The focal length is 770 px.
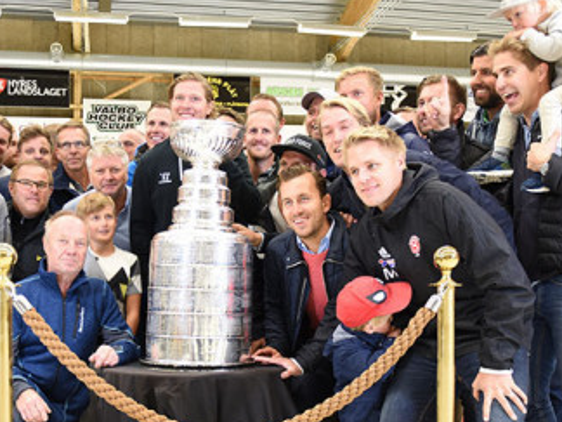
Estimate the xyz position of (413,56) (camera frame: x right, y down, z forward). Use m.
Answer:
(2.53, -2.97, 15.24)

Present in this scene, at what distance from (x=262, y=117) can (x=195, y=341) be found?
168 cm

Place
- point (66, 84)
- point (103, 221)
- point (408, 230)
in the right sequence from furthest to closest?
point (66, 84) → point (103, 221) → point (408, 230)

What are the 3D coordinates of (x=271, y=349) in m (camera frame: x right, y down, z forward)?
(-0.04, 0.56, 3.13)

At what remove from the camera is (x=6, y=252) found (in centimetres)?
260

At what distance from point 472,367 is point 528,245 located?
56 centimetres

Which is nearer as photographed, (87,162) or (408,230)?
(408,230)

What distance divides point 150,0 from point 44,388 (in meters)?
10.8

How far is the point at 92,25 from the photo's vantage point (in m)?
13.7

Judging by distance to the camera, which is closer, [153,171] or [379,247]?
[379,247]

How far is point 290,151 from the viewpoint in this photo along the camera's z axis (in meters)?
3.88

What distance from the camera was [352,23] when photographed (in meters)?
13.1

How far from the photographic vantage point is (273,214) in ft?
13.1

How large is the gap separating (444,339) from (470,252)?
31 cm

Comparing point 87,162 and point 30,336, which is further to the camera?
point 87,162

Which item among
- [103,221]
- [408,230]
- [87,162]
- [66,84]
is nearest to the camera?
[408,230]

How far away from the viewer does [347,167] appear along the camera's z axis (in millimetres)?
2997

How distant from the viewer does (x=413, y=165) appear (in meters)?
3.13

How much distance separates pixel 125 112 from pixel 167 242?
1099cm

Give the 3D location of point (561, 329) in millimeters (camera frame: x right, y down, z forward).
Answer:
(1031, 438, 2965)

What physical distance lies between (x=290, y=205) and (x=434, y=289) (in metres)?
0.72

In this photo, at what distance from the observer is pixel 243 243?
9.98 feet

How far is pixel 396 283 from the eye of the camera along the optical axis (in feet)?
9.41
